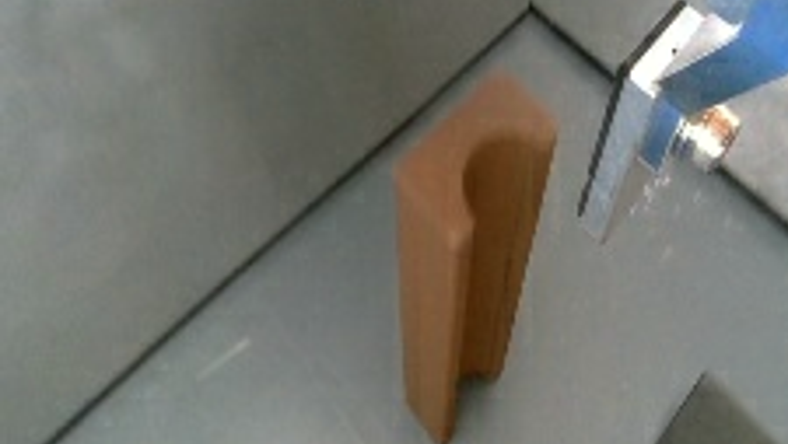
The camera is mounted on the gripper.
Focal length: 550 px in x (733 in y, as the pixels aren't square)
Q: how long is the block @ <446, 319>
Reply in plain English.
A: The span of the block @ <446, 319> along its longest direction is 149 millimeters.
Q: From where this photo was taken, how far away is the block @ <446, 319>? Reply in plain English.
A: The camera is separated from the block @ <446, 319> by 187 millimeters.
